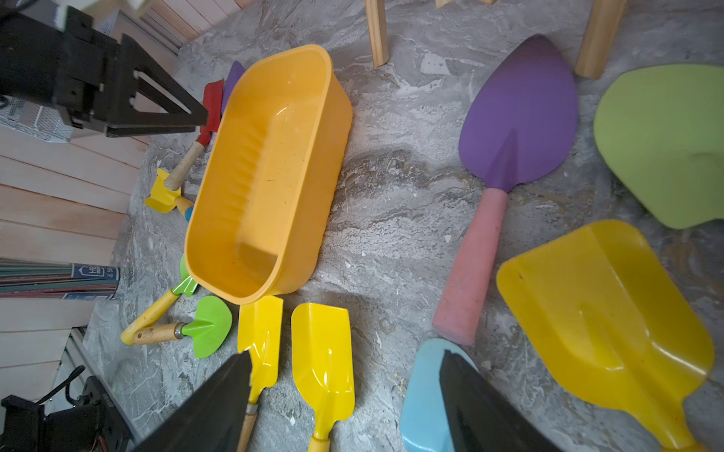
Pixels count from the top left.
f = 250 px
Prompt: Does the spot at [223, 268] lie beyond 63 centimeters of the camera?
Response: no

